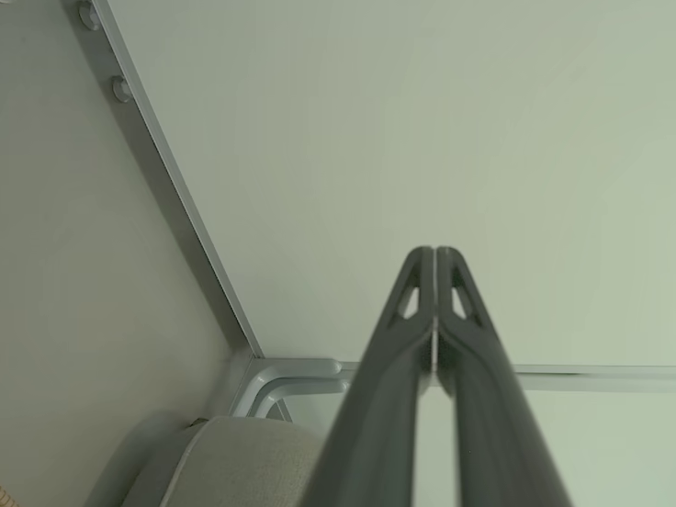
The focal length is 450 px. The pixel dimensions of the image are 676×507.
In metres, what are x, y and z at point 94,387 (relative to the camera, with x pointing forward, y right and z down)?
(0.676, -0.329, 0.182)

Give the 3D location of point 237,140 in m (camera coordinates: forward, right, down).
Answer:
(0.659, -0.139, -0.162)

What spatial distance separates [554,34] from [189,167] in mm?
536

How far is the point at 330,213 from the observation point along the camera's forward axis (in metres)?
0.702

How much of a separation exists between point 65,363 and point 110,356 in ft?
0.244

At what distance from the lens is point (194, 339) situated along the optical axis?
0.889 meters

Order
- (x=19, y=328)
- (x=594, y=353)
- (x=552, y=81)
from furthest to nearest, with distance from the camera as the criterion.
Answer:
(x=594, y=353), (x=19, y=328), (x=552, y=81)

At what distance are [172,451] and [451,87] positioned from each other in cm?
66.4

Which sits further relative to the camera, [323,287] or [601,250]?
[323,287]

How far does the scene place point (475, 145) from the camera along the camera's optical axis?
22.61 inches

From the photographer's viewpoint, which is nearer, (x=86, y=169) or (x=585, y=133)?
(x=585, y=133)

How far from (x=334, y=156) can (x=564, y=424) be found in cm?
73.8

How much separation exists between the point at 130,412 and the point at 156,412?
58 millimetres

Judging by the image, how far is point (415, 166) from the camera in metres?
0.616

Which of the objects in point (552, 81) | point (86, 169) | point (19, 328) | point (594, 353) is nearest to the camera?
point (552, 81)

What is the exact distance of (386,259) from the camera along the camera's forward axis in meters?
0.734

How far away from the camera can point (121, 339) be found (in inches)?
28.49

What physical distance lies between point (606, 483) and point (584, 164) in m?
0.873

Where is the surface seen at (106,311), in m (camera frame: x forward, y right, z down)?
(0.698, -0.324, 0.082)

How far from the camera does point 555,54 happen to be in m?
0.475

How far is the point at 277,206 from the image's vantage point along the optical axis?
2.350ft

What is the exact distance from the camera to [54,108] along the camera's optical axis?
614 millimetres
